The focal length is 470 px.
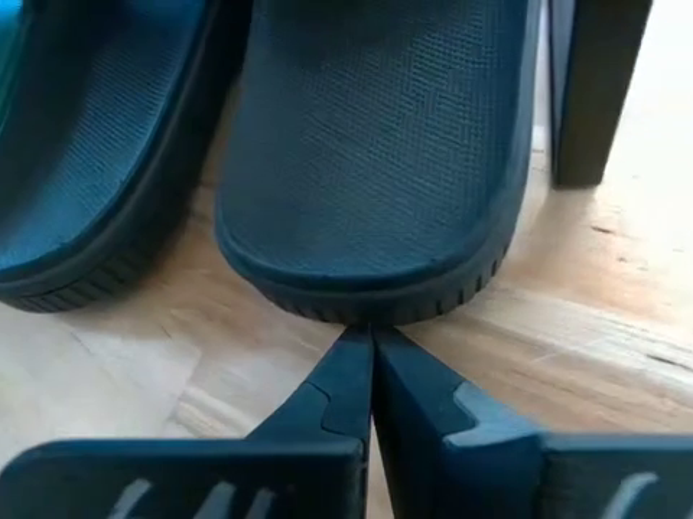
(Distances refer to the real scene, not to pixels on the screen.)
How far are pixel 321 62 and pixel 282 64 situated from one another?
12 mm

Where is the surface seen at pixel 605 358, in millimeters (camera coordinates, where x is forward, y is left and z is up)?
(107, -58, -22)

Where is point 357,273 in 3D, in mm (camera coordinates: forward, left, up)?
(97, -2, -3)

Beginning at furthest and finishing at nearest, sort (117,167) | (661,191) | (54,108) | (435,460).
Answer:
(54,108) → (117,167) → (661,191) → (435,460)

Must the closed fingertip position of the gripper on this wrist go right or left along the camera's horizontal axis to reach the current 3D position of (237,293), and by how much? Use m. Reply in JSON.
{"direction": "left", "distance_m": 0.040}

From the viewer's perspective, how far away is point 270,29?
13.8 centimetres

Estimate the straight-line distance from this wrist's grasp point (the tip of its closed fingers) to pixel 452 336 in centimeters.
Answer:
2.2

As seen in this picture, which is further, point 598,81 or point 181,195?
point 181,195

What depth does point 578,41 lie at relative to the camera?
3.20 inches

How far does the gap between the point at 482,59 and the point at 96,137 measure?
121 mm

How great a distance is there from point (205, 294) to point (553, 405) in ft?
0.333

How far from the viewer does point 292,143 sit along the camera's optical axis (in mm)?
119

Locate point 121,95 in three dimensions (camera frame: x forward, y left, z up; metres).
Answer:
(0.155, 0.077, 0.056)

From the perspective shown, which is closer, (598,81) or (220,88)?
(598,81)

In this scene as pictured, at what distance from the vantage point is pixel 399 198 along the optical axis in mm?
102

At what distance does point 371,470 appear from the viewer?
0.364ft

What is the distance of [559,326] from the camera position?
0.112 m

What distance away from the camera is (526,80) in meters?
0.106

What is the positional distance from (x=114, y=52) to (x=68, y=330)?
0.102m

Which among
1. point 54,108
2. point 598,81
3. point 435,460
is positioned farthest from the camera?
point 54,108

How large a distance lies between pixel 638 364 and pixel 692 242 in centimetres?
3.2

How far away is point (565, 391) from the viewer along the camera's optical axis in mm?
107

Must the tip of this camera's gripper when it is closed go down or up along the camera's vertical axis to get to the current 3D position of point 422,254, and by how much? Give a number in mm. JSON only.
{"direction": "up", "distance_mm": 20}

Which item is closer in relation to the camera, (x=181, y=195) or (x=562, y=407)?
(x=562, y=407)

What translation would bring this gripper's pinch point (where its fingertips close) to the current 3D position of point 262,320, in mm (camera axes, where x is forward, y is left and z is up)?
(27, 31, 1)

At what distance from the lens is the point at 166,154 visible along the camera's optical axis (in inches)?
5.65
